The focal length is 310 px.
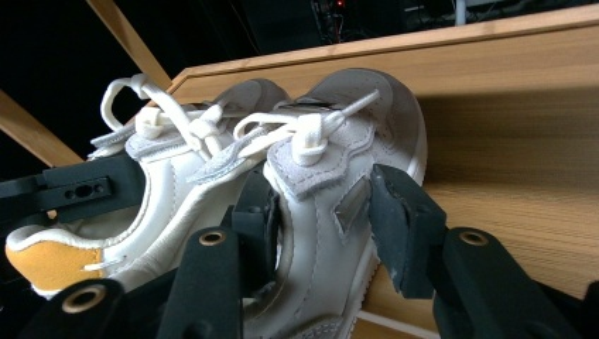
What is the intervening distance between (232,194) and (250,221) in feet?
0.14

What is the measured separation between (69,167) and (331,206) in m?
0.11

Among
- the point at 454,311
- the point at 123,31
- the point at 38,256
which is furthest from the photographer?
the point at 123,31

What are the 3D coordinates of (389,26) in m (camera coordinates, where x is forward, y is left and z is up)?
(1.874, -0.553, 0.877)

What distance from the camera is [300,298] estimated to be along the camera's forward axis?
82 mm

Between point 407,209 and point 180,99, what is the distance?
1.052 ft

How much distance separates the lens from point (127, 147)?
0.12 metres

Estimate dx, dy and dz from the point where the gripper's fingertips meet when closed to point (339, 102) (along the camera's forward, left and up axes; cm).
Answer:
(1.7, -0.8, 3.5)

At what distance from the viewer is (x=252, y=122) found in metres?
0.13

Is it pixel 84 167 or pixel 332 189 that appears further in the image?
pixel 84 167

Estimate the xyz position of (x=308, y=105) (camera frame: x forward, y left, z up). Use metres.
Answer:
(0.129, -0.004, 0.027)

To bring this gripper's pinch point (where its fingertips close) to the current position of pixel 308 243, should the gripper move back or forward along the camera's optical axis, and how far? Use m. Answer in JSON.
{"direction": "back", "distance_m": 0.029}

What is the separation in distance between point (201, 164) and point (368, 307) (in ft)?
0.29

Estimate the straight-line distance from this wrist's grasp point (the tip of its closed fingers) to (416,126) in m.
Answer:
0.05

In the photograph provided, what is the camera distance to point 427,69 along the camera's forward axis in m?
0.22

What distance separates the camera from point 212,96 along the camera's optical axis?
1.032 feet

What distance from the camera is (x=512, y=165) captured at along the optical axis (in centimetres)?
14.2

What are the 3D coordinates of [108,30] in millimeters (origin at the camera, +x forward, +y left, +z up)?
(330, 207, 150)

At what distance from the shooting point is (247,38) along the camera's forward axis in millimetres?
1541

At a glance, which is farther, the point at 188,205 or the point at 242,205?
the point at 188,205

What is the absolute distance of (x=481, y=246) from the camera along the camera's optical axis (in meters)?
0.06

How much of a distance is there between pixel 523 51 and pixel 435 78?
54 mm

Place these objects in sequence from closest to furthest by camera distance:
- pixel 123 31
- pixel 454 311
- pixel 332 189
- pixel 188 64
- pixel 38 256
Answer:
pixel 454 311 → pixel 332 189 → pixel 38 256 → pixel 123 31 → pixel 188 64

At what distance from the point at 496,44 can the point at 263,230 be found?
0.22m

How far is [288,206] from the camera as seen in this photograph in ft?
0.27

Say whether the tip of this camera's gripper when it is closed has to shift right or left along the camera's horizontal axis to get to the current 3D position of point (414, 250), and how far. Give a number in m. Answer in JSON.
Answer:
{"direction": "right", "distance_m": 0.018}

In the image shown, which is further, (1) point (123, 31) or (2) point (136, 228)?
(1) point (123, 31)
